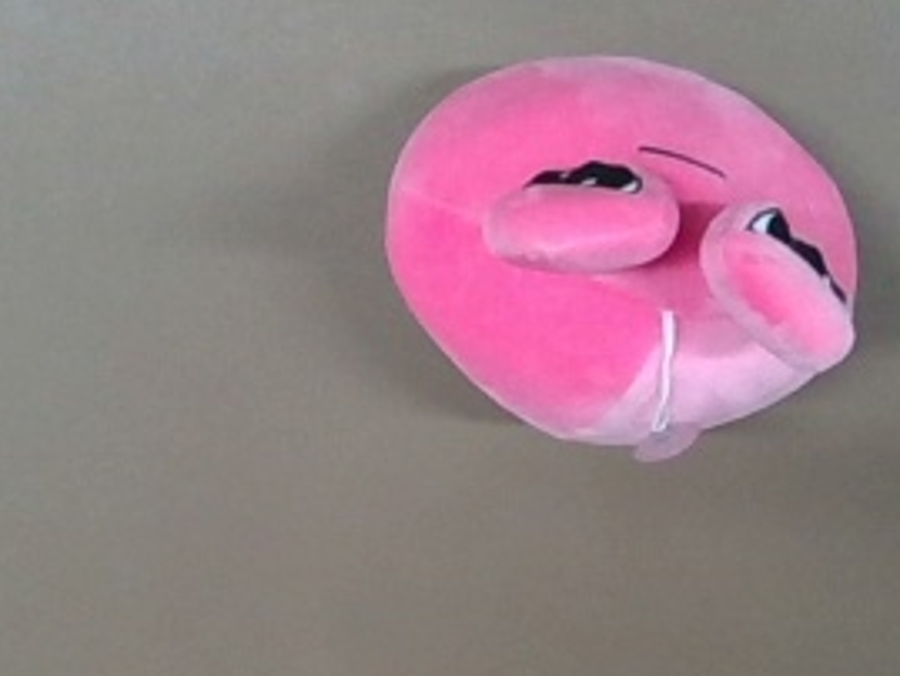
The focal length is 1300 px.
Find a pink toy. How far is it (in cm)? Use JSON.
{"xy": [620, 242], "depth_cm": 40.4}
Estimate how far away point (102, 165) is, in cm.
58.1
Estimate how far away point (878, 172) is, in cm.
56.0
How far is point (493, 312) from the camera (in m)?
0.478
